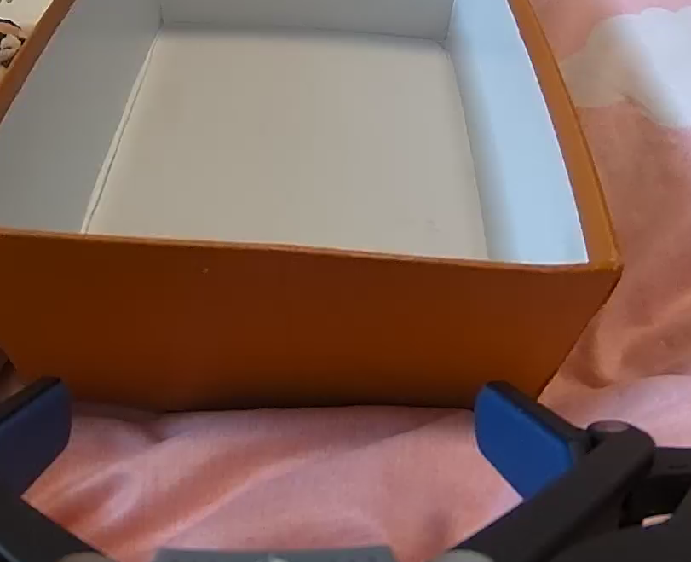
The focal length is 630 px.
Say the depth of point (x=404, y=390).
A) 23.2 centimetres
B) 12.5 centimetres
A)
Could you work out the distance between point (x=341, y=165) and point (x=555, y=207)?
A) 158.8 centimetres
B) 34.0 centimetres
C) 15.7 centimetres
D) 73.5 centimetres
C)
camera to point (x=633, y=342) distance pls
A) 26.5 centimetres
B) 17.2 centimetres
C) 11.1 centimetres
A)
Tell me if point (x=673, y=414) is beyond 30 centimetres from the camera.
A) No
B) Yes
A)
